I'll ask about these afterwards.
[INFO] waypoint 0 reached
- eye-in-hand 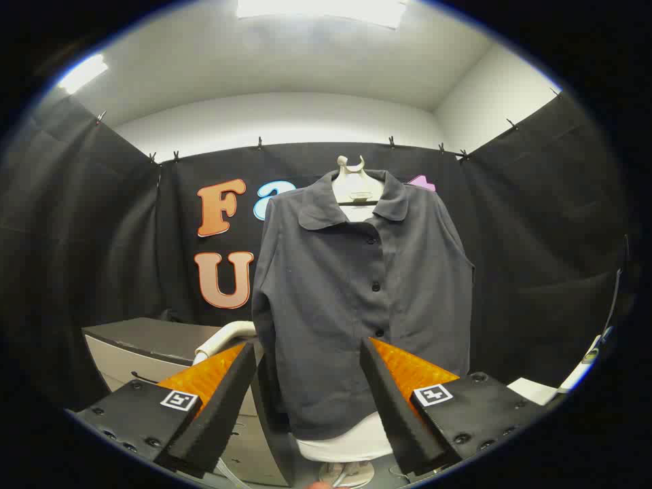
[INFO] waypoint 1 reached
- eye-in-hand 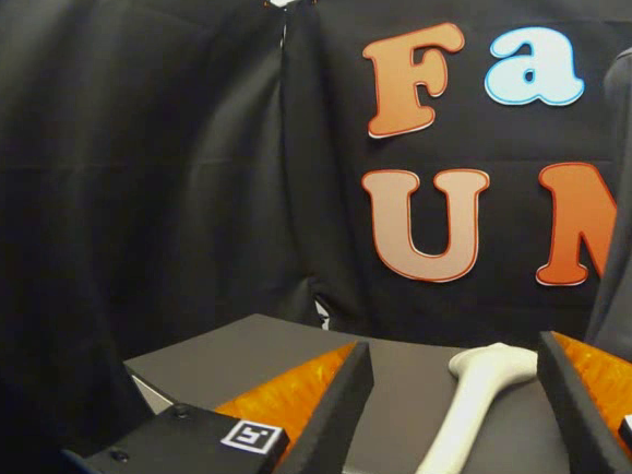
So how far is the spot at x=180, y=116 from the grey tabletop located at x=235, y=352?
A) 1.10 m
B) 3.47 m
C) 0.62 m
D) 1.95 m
C
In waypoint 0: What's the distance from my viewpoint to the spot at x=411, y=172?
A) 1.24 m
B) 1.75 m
A
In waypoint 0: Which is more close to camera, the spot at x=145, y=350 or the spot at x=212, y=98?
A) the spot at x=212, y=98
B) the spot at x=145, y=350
B
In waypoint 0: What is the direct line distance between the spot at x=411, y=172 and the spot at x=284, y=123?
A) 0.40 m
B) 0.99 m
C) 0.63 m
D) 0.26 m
B
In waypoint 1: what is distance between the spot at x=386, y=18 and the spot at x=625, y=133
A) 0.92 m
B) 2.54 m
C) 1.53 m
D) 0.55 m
A
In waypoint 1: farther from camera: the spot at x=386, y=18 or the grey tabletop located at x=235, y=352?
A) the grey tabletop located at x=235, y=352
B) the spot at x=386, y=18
B
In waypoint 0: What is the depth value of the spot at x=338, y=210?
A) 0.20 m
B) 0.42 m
B
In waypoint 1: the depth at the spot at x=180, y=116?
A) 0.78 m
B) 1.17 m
A
